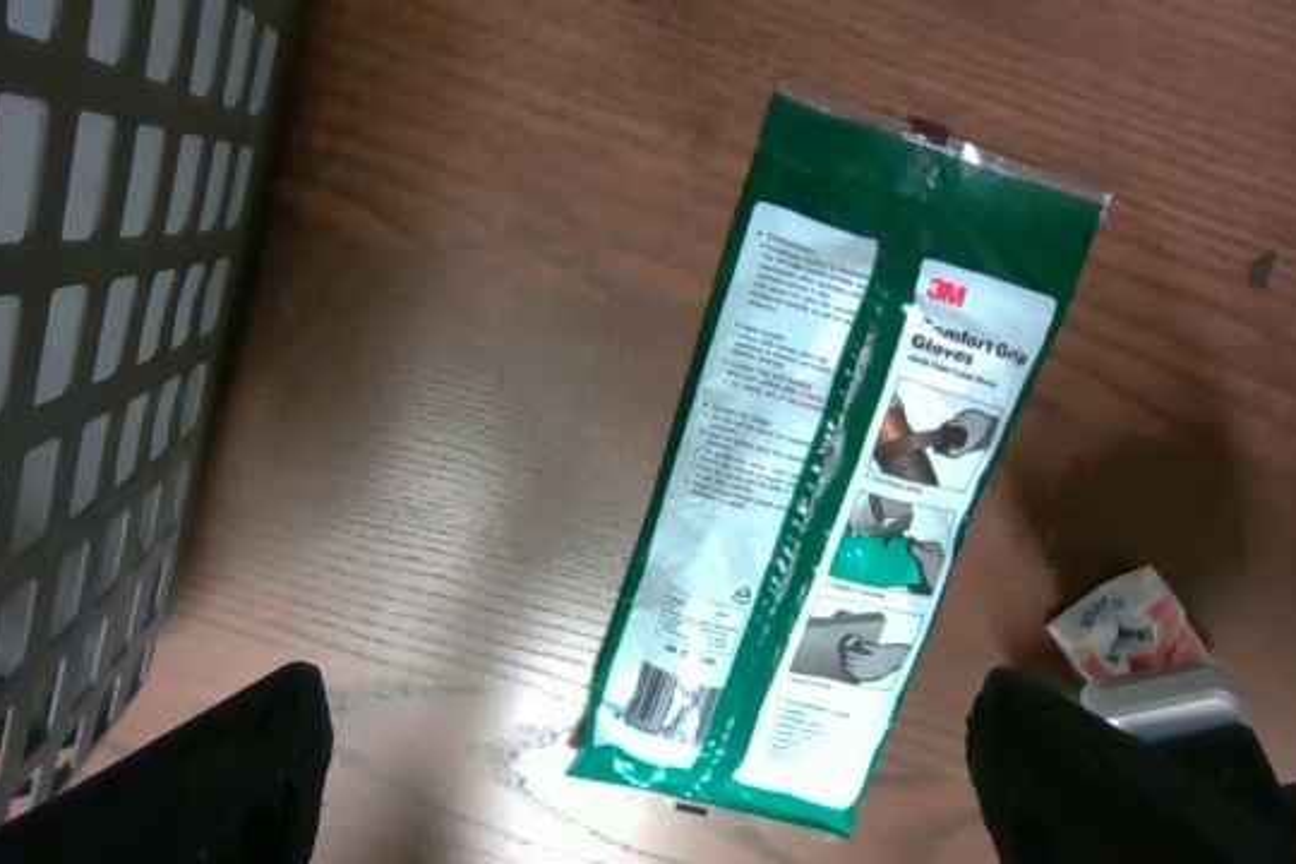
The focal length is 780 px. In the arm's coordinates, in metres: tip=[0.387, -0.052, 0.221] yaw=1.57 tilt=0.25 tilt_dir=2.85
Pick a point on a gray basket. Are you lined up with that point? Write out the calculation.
Gray basket: at (70, 121)
Spot straight below the gripper: (600, 394)
Error right in the image ≈ -0.104 m
Error up in the image ≈ 0.079 m
Image right, in the arm's axes = (cos(yaw), sin(yaw)) = (cos(1.57), sin(1.57)) = (0.001, 1.000)
Image up, in the arm's axes = (-sin(yaw), cos(yaw)) = (-1.000, 0.001)
Move = error right · image right + error up · image up = -0.104 · (0.001, 1.000) + 0.079 · (-1.000, 0.001) = (-0.079, -0.104) m
Target = tip + move = (0.387, -0.052) + (-0.079, -0.104) = (0.308, -0.156) m
Length of the move = √((-0.079)² + (-0.104)²) = 0.131 m
Lined up (within 0.02 m)? 0.131 ≥ 0.02, so no
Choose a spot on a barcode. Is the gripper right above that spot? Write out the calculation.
Barcode: at (668, 711)
Spot straight below the gripper: (600, 394)
Error right in the image ≈ 0.030 m
Error up in the image ≈ -0.140 m
Image right, in the arm's axes = (cos(yaw), sin(yaw)) = (cos(1.57), sin(1.57)) = (0.001, 1.000)
Image up, in the arm's axes = (-sin(yaw), cos(yaw)) = (-1.000, 0.001)
Move = error right · image right + error up · image up = 0.030 · (0.001, 1.000) + (-0.140) · (-1.000, 0.001) = (0.140, 0.030) m
Target = tip + move = (0.387, -0.052) + (0.140, 0.030) = (0.527, -0.022) m
Length of the move = √(0.140² + 0.030²) = 0.143 m
Lined up (within 0.02 m)? 0.143 ≥ 0.02, so no
